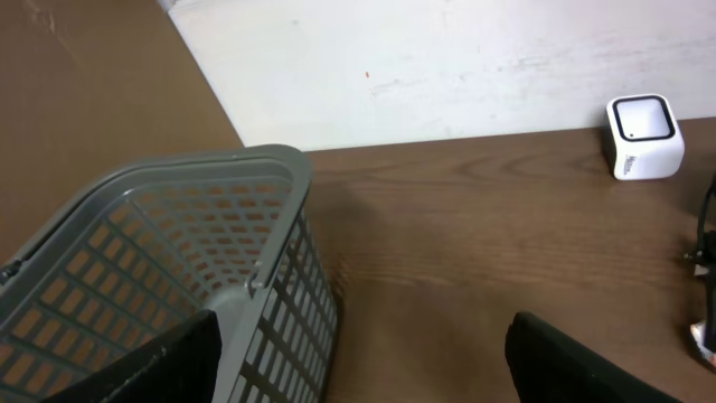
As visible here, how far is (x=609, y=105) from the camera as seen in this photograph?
1.950ft

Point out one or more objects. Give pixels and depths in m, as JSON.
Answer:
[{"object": "scanner", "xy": [644, 134], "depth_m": 0.556}]

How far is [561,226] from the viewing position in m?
0.560

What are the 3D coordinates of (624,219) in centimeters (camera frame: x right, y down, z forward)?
(39.7, 2.7, 54.1)

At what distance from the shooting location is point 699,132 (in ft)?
2.036

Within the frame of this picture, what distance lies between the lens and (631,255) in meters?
0.500

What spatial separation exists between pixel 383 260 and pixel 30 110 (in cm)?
52.5

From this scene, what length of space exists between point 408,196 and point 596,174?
1.053 ft

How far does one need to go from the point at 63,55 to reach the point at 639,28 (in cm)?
85.7

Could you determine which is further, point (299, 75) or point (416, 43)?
point (299, 75)

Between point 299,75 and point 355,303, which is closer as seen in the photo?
point 355,303

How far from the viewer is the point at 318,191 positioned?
0.759 metres

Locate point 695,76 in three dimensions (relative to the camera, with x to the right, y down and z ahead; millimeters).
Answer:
(557, -209, 599)

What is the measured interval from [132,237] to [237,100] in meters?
0.440

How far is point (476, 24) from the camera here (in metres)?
0.604

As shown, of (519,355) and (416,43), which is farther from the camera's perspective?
(416,43)

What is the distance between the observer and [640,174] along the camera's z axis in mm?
573

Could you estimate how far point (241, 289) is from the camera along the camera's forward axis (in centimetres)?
57.1
